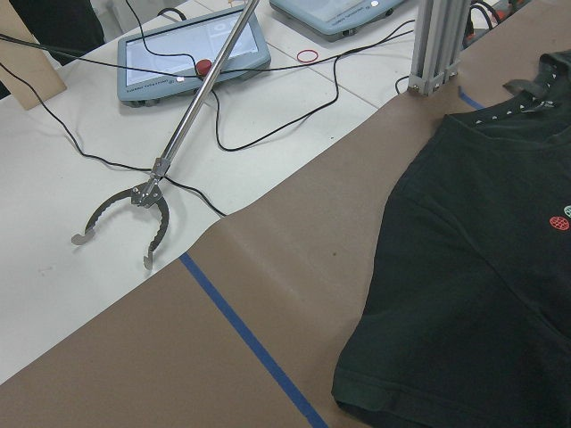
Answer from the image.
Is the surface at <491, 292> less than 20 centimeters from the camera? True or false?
False.
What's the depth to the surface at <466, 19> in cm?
I'd estimate 49 centimeters.
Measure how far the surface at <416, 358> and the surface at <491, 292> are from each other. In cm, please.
About 10 centimeters.
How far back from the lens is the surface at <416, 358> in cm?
It's about 36 centimeters away.
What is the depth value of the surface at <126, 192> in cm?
63 centimeters, roughly.
